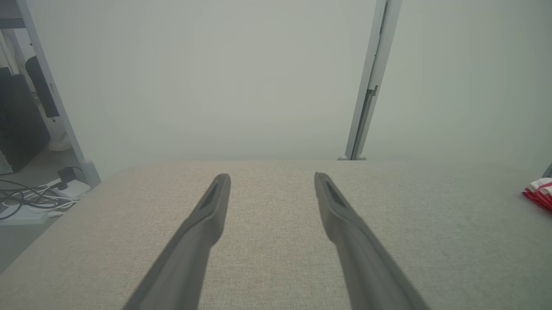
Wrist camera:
In this image, the depth of point (280, 218) is roughly 0.326 m.
In this image, the depth of point (126, 280) is roughly 0.236 m.
In this image, the depth of point (326, 134) is roughly 0.785 m.
In this image, the depth of point (343, 25) is roughly 0.624 m.
In this image, the depth of point (391, 206) is roughly 0.362 m.
In this image, the depth of point (174, 209) is roughly 0.340 m.
The distance between the lens and point (334, 227) is 0.081 m.
A straight line from point (280, 218) to point (326, 134) would be 0.529 m long.
